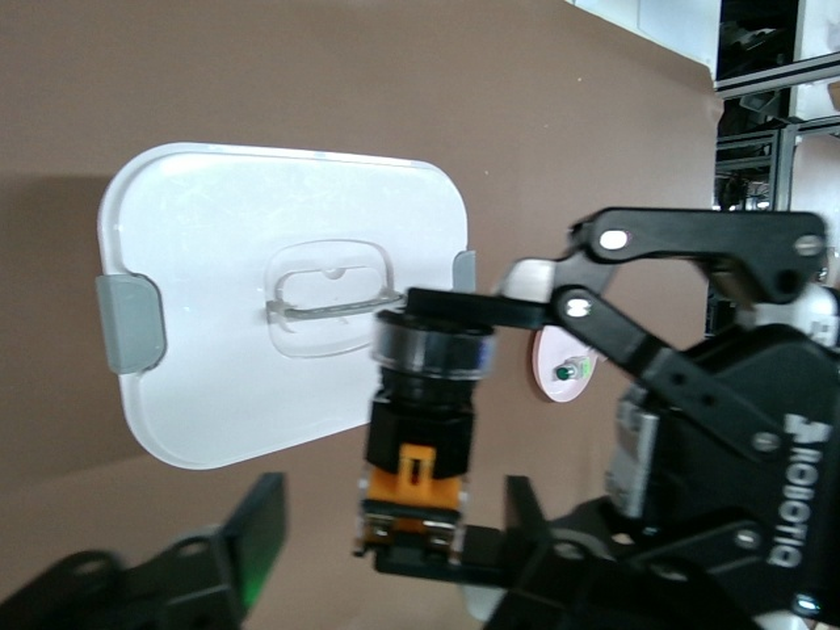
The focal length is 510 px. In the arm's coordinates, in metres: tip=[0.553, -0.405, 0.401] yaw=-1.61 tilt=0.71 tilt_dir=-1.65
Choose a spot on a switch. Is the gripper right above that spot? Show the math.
Switch: pixel (418, 446)
Going straight down, the gripper lands at: (392, 513)
Gap right in the picture: about 0.000 m
Gap up in the picture: about 0.026 m
Picture right, in the arm's axes = (cos(yaw), sin(yaw)) = (cos(-1.61), sin(-1.61)) = (-0.039, -0.999)
Picture up, in the arm's axes = (-sin(yaw), cos(yaw)) = (0.999, -0.039)
Move = gap right * picture right + gap up * picture up = 0.000 * (-0.039, -0.999) + 0.026 * (0.999, -0.039) = (0.026, -0.001) m
Goal = tip + move = (0.553, -0.405) + (0.026, -0.001) = (0.579, -0.406) m
Distance to move = sqrt(0.026^2 + (-0.001)^2) = 0.026 m
Lined up (within 0.02 m)? 0.026 >= 0.02, so no
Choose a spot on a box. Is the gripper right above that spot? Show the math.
Box: pixel (223, 301)
Going straight down, the gripper lands at: (392, 513)
Gap right in the picture: about 0.037 m (as if seen from straight overhead; perspective puts the point's pixel left of the landing spot)
Gap up in the picture: about 0.055 m
Picture right, in the arm's axes = (cos(yaw), sin(yaw)) = (cos(-1.61), sin(-1.61)) = (-0.039, -0.999)
Picture up, in the arm's axes = (-sin(yaw), cos(yaw)) = (0.999, -0.039)
Move = gap right * picture right + gap up * picture up = 0.037 * (-0.039, -0.999) + 0.055 * (0.999, -0.039) = (0.054, -0.039) m
Goal = tip + move = (0.553, -0.405) + (0.054, -0.039) = (0.607, -0.444) m
Distance to move = sqrt(0.054^2 + (-0.039)^2) = 0.067 m
Lined up (within 0.02 m)? 0.067 >= 0.02, so no
